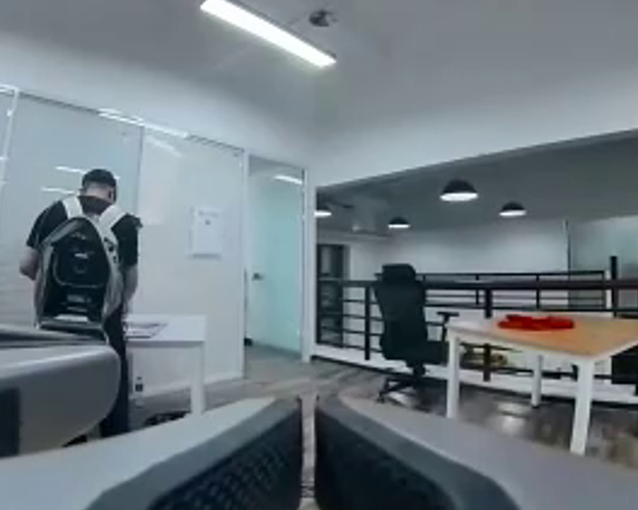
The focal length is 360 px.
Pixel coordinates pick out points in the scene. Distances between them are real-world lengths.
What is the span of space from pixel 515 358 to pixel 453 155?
7.476 feet

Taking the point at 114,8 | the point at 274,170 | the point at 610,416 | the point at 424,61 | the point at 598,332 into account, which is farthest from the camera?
the point at 274,170

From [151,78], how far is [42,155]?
1295 millimetres

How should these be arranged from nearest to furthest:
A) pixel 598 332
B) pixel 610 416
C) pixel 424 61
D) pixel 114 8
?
1. pixel 598 332
2. pixel 610 416
3. pixel 114 8
4. pixel 424 61

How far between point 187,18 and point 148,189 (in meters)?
1.82

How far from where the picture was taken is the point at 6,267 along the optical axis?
7.262 ft

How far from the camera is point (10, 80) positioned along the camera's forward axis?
7.168 feet

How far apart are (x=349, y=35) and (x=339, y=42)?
0.16 m

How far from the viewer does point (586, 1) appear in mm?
2466

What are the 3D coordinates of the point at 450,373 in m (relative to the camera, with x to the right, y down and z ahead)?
(0.863, 0.787, 2.306)

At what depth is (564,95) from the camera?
2.74 m

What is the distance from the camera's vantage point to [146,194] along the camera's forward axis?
120.89 inches

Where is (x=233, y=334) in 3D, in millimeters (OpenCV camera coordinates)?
(-904, 855, 3800)

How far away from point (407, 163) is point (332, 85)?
163.0cm

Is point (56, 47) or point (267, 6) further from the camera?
point (267, 6)

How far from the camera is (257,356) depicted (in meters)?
4.75

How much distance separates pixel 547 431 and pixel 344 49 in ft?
13.78

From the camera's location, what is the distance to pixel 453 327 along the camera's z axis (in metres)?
2.32

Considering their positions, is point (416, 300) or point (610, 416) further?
point (416, 300)

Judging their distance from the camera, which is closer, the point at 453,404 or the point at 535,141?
the point at 453,404

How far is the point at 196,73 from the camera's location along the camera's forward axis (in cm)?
344.5

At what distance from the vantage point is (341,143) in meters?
4.46

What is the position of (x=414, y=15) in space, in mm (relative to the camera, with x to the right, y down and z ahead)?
(1038, -2531, 3360)
